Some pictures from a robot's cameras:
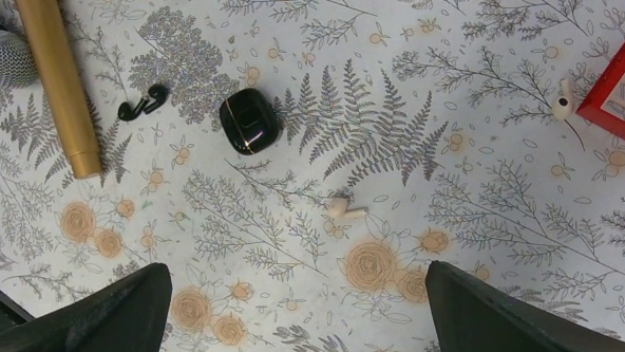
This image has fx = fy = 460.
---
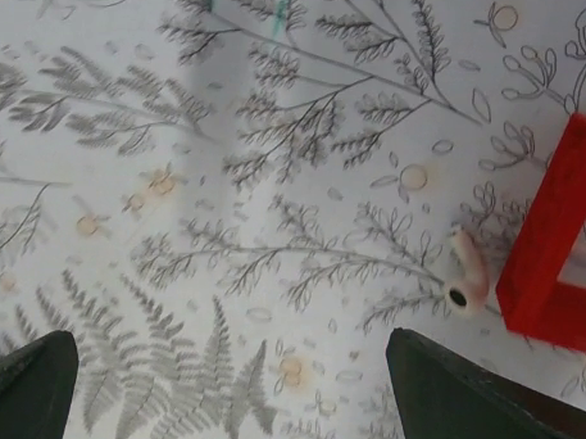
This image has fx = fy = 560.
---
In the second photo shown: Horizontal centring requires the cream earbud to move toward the left.
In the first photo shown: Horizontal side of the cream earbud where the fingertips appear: left
